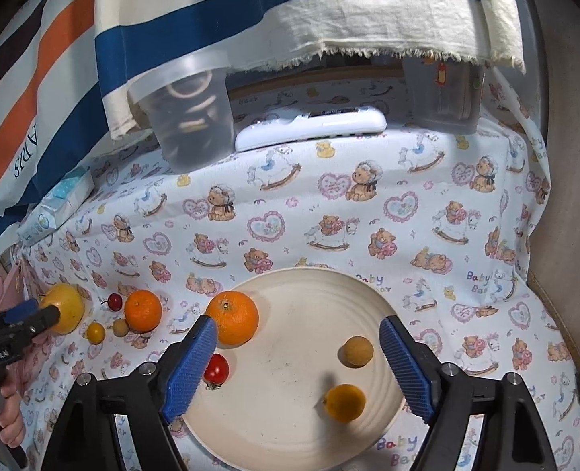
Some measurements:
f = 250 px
Where along the depth axis is the spot at (x=143, y=226), counting from the camera in centimeters? Digits only.

24.2

How far is the spot at (x=173, y=318) from me, looking through this camera in centimeters? Digits only.

26.4

Distance of the spot at (x=330, y=102) from the lens in centimeters? Digits only.

27.9

What is the distance between the camera and the spot at (x=345, y=77) in centimeters? Digits only.

29.0

The spot at (x=345, y=77) from the spot at (x=355, y=448), distance in centimeters? Digits only.

40.2

